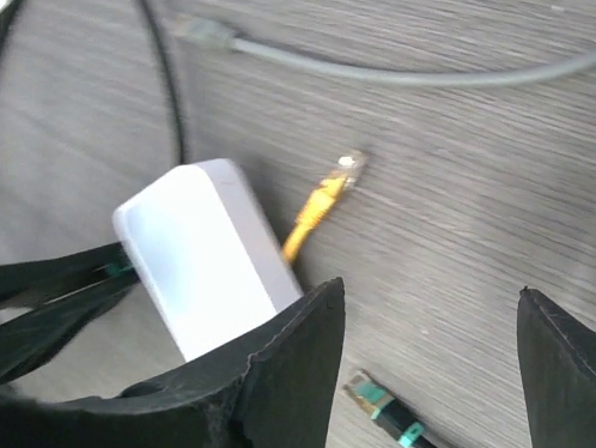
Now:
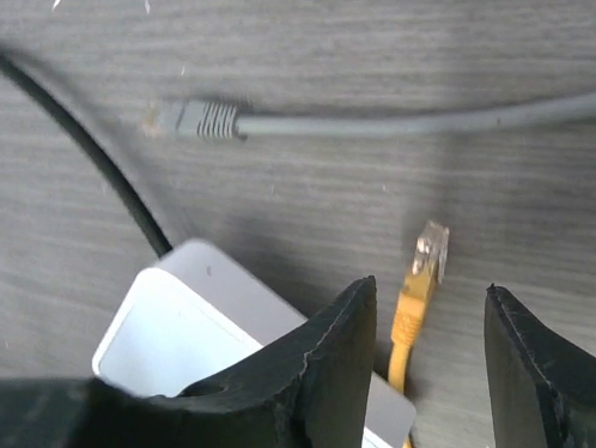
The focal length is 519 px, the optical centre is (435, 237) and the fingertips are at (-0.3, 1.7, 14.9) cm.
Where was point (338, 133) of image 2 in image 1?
[297, 65]
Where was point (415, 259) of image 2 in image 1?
[335, 169]
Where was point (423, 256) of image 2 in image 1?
[341, 168]
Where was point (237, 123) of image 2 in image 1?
[233, 41]
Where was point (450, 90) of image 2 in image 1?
[367, 55]
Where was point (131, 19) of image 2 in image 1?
out of view
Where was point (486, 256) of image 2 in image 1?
[391, 182]
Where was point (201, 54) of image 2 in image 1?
out of view
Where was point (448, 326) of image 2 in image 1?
[352, 227]
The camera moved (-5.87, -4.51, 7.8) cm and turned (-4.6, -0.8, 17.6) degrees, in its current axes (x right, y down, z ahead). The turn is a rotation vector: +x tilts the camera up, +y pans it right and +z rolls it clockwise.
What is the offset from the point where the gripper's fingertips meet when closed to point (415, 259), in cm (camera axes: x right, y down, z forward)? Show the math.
Match in image 1: (335, 169)
Lens distortion: small
Corrected for the turn = (335, 169) rotated by (4.6, 0.8, -17.6) degrees = (319, 160)
Parallax in y = 160 - 259 = -99 px
Pixels from centre = 160 - 237 = -77 px
Depth = (focal length × move down - pixels from centre × move ahead) / parallax = (519 × (-4.51) - (-77) × 7.8) / (-99) = (-2340.69 - (-600.6)) / (-99) = -1740.09 / (-99) = 17.6 cm
Right of the camera = (x - centre x) × depth / focal length = (415 - 435) × 17.6 / 519 = -0.7 cm
Down from the camera = (y - centre y) × depth / focal length = (259 - 237) × 17.6 / 519 = 0.7 cm
Offset = (right, down, depth) - fingertips = (-0.7, 0.7, 17.6) - (-0.3, 1.7, 14.9) = (-0.4, -1.0, 2.7) cm
If I closed now, would that point be between the fingertips? no
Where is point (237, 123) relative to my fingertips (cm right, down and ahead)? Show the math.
Match in image 1: (233, 41)
Lens distortion: small
Corrected for the turn = (233, 41) rotated by (4.6, 0.8, -17.6) degrees = (178, 66)
Parallax in x = 178 - 237 = -59 px
Pixels from centre = 178 - 435 = -257 px
Depth = (focal length × move right - pixels from centre × move ahead) / parallax = (519 × (-5.87) - (-257) × 7.8) / (-59) = (-3046.53 - (-2004.6)) / (-59) = -1041.93 / (-59) = 17.7 cm
Right of the camera = (x - centre x) × depth / focal length = (237 - 435) × 17.7 / 519 = -6.8 cm
Down from the camera = (y - centre y) × depth / focal length = (123 - 237) × 17.7 / 519 = -3.9 cm
Offset = (right, down, depth) - fingertips = (-6.8, -3.9, 17.7) - (-0.3, 1.7, 14.9) = (-6.5, -5.6, 2.8) cm
If I closed now, would that point be between the fingertips? no
